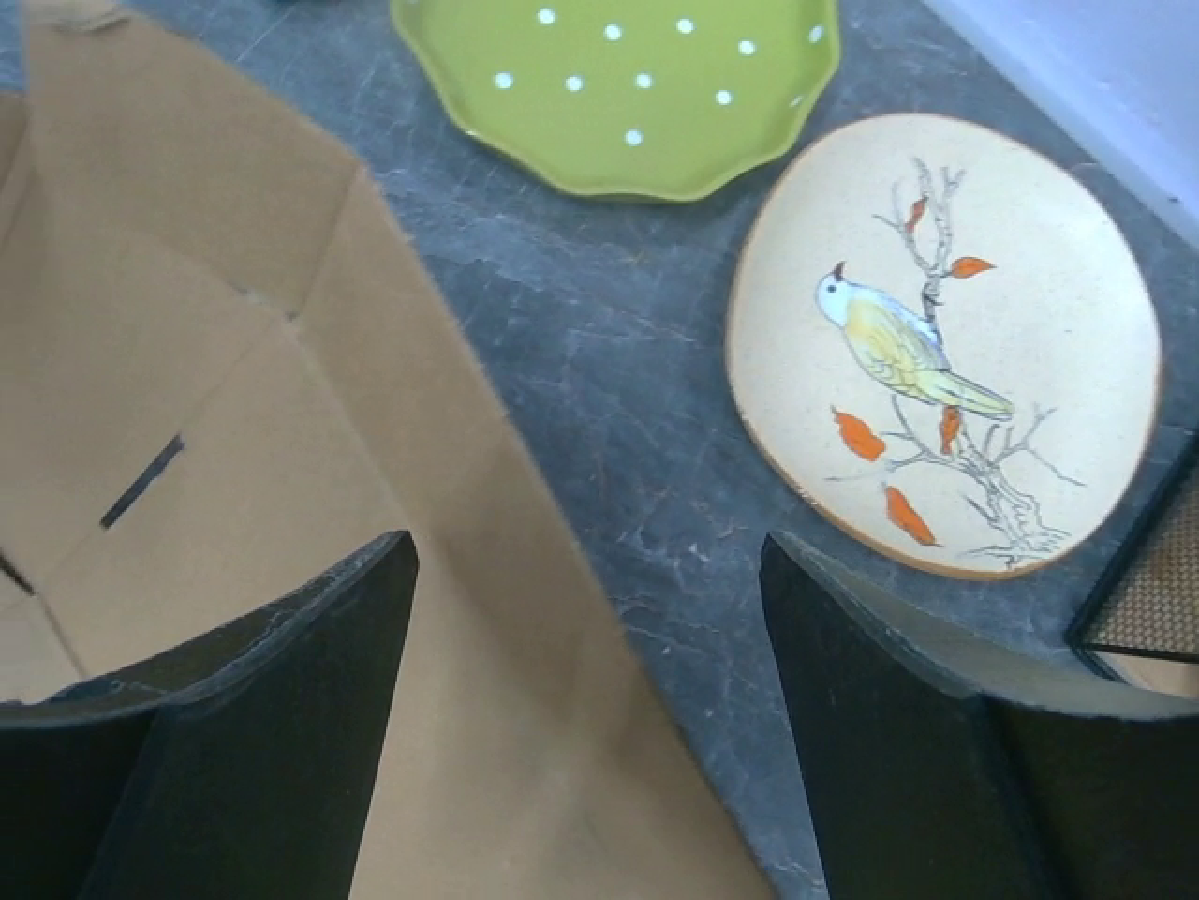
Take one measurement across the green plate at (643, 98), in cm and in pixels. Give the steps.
Physical size ~ 15.8 cm
Edge pixels: (441, 100), (814, 100)
Apparent size = 814 - 441 = 373 px
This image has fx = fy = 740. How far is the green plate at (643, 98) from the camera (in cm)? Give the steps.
Depth = focal length * physical size / apparent size = 740 * 15.8 / 373 = 31.3 cm
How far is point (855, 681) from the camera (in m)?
0.097
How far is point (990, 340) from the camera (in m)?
0.328
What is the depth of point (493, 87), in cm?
30.9
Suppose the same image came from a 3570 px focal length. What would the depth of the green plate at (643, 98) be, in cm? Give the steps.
Depth = focal length * physical size / apparent size = 3570 * 15.8 / 373 = 151.2 cm
